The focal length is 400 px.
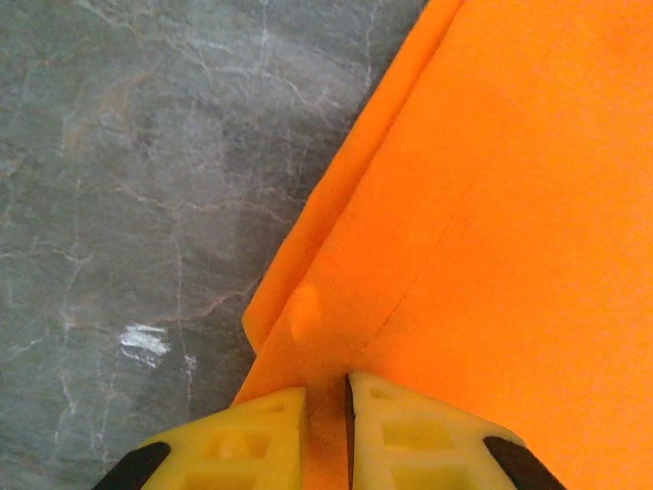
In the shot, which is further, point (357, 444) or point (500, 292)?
point (500, 292)

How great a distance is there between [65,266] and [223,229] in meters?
0.036

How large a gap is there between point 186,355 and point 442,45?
90 millimetres

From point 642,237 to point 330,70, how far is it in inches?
3.25

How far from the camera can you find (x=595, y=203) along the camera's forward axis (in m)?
0.093

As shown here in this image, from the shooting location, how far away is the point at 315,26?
0.270ft

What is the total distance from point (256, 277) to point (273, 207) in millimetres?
16

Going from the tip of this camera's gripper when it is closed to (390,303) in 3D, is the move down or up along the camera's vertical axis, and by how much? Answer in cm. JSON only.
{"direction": "up", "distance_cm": 2.2}

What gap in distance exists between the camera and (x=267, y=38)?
8.2 cm

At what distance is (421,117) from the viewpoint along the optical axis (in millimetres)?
85

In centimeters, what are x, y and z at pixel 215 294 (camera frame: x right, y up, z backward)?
(-2.4, -1.1, -9.2)

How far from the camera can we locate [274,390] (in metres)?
0.089

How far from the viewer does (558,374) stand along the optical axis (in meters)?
0.099

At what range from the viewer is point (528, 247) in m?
0.093

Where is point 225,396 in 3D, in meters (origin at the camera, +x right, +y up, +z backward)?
(-0.023, -0.037, -0.098)

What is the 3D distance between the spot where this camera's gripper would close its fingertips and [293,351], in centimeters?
1.4

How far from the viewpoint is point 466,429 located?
6.6cm

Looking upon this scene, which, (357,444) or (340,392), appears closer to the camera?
(357,444)

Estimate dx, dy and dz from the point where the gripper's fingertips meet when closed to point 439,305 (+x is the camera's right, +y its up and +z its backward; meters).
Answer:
(0.026, 0.021, 0.000)

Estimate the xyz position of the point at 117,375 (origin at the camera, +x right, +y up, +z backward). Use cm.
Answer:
(-4.8, -3.1, -9.5)

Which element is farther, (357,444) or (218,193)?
(218,193)

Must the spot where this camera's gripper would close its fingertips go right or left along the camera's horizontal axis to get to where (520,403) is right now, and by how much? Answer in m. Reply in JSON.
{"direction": "right", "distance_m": 0.049}

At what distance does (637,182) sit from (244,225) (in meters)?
0.091

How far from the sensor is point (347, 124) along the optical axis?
0.285 ft
